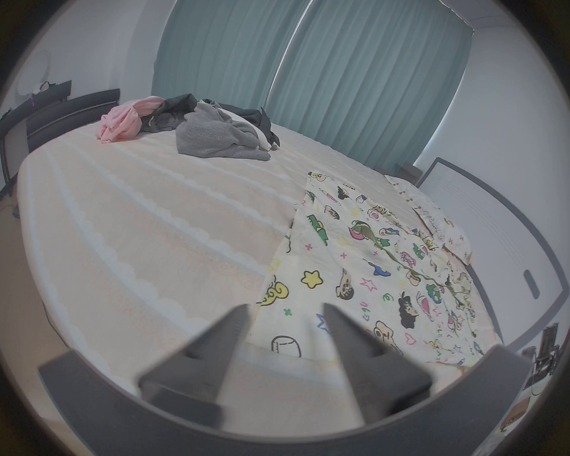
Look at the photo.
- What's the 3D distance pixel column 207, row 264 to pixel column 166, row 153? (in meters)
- 0.29m
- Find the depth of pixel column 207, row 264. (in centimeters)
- 14cm
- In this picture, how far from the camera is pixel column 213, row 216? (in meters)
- 0.18m
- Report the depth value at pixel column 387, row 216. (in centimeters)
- 39cm
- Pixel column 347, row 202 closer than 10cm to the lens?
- nope
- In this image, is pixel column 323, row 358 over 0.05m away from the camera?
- yep
